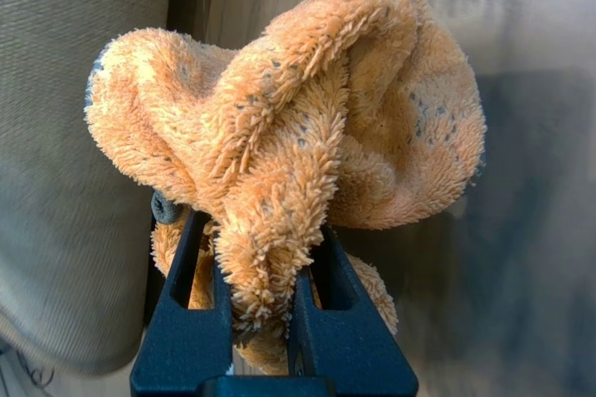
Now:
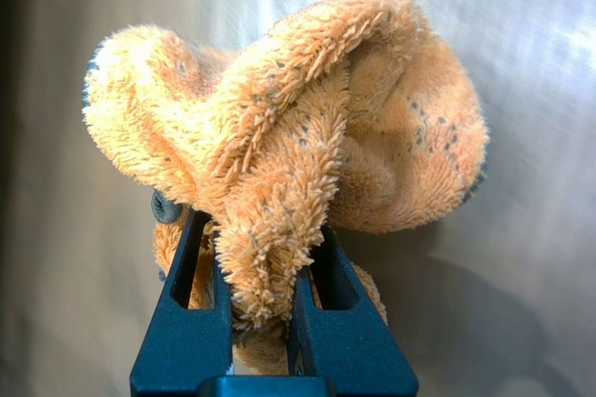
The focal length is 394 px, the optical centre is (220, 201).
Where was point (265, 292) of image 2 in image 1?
moved
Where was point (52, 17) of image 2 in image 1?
out of view
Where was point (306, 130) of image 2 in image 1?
moved
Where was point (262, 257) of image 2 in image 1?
moved
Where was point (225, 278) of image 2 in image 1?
moved
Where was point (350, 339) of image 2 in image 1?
on the gripper
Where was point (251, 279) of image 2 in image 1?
moved
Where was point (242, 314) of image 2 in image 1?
moved
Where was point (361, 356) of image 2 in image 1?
on the gripper
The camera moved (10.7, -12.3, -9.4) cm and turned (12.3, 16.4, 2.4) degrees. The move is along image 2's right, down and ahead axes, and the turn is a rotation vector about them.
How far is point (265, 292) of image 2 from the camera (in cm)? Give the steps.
Same point in image 1: it moved, so can't triangulate
Estimated depth ≈ 8.5 cm
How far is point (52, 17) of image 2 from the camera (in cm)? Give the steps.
Same point in image 1: out of view, so can't triangulate
Estimated depth ≈ 23.0 cm
